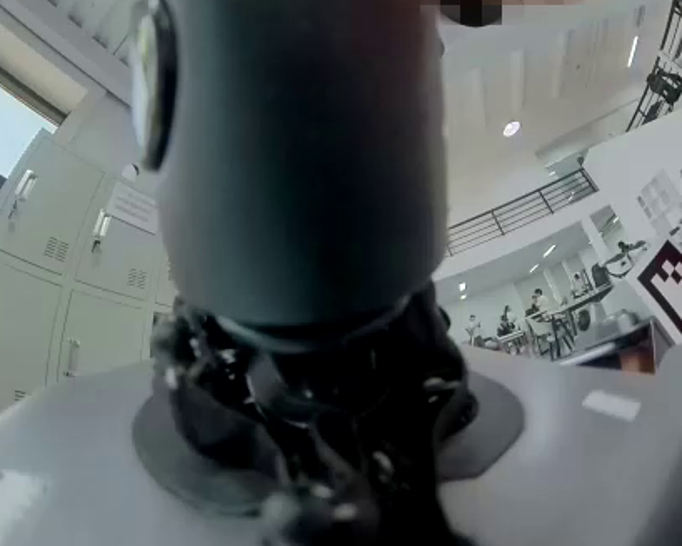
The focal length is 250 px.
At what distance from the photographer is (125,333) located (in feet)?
2.229

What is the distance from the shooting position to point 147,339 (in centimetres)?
74.6

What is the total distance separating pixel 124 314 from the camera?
2.254 feet

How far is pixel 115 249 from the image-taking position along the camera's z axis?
69.4cm

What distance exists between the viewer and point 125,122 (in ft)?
3.585

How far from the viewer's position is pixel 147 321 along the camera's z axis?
760mm

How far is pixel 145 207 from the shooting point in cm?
82.2

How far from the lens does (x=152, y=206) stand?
2.793 ft
